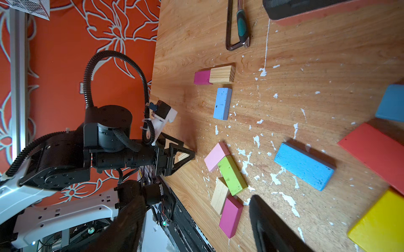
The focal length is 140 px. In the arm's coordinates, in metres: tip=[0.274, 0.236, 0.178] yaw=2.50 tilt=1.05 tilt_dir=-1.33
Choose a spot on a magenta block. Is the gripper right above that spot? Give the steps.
Magenta block: at (202, 77)
Where the gripper would land: (291, 173)
Gap right in the picture ≈ -0.179 m
Gap up in the picture ≈ 0.182 m
Picture right, in the arm's axes = (cos(yaw), sin(yaw)) = (cos(2.50), sin(2.50)) = (-0.801, 0.598)
Picture up, in the arm's axes = (-sin(yaw), cos(yaw)) = (-0.598, -0.801)
Move = gap right · picture right + gap up · picture up = -0.179 · (-0.801, 0.598) + 0.182 · (-0.598, -0.801) = (0.035, -0.253) m
New position = tip + move = (0.274, 0.236) + (0.035, -0.253) = (0.309, -0.017) m
Distance to move = √(0.035² + (-0.253)²) = 0.255 m
Lined up (within 0.02 m)? 0.255 ≥ 0.02, so no
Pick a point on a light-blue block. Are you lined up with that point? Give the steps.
Light-blue block: at (223, 104)
Where the gripper would land: (291, 173)
Gap right in the picture ≈ -0.116 m
Gap up in the picture ≈ 0.110 m
Picture right, in the arm's axes = (cos(yaw), sin(yaw)) = (cos(2.50), sin(2.50)) = (-0.801, 0.598)
Picture up, in the arm's axes = (-sin(yaw), cos(yaw)) = (-0.598, -0.801)
Move = gap right · picture right + gap up · picture up = -0.116 · (-0.801, 0.598) + 0.110 · (-0.598, -0.801) = (0.027, -0.157) m
New position = tip + move = (0.274, 0.236) + (0.027, -0.157) = (0.301, 0.079) m
Distance to move = √(0.027² + (-0.157)²) = 0.159 m
Lined up (within 0.02 m)? 0.159 ≥ 0.02, so no
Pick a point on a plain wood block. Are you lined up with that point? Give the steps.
Plain wood block: at (221, 74)
Where the gripper would land: (291, 173)
Gap right in the picture ≈ -0.118 m
Gap up in the picture ≈ 0.169 m
Picture right, in the arm's axes = (cos(yaw), sin(yaw)) = (cos(2.50), sin(2.50)) = (-0.801, 0.598)
Picture up, in the arm's axes = (-sin(yaw), cos(yaw)) = (-0.598, -0.801)
Move = gap right · picture right + gap up · picture up = -0.118 · (-0.801, 0.598) + 0.169 · (-0.598, -0.801) = (-0.007, -0.206) m
New position = tip + move = (0.274, 0.236) + (-0.007, -0.206) = (0.267, 0.030) m
Distance to move = √((-0.007)² + (-0.206)²) = 0.206 m
Lined up (within 0.02 m)? 0.206 ≥ 0.02, so no
